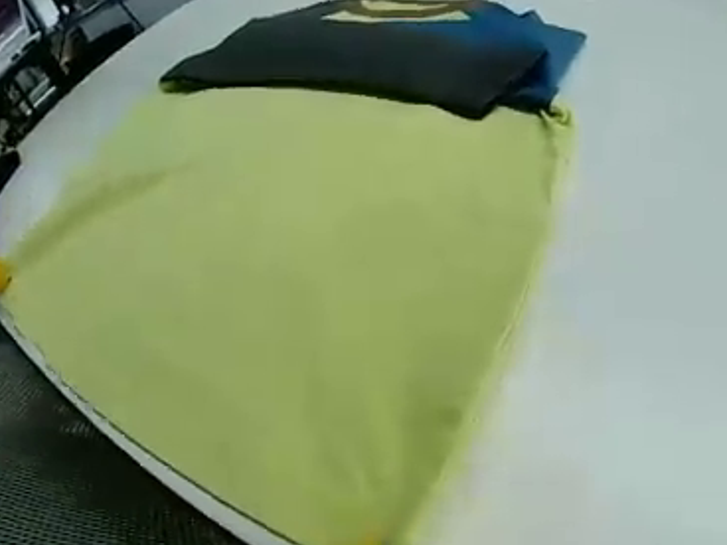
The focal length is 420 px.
Compared to the point at 613,107, how much farther from the lens is the point at 279,79, in centimetres? Leave out the unit.
Answer: 6.7
What's the distance from my viewpoint to the large yellow cloth seen at 303,261, in centimetres? Leave out the unit.
Answer: 18.2
Depth of the point at 520,413 from the viewer, in centimetres? Leave out the unit.
Answer: 12.7
Can you tell if the point at 384,176 is closer to the camera than the point at 222,44? Yes or no?
Answer: yes
How far is the point at 710,376 from where the picture was taken, in centimetres? Leave out the unit.
Answer: 11.9
The point at 117,299 is how far from the camera, in centimetres? Leave out the unit.
Answer: 19.8
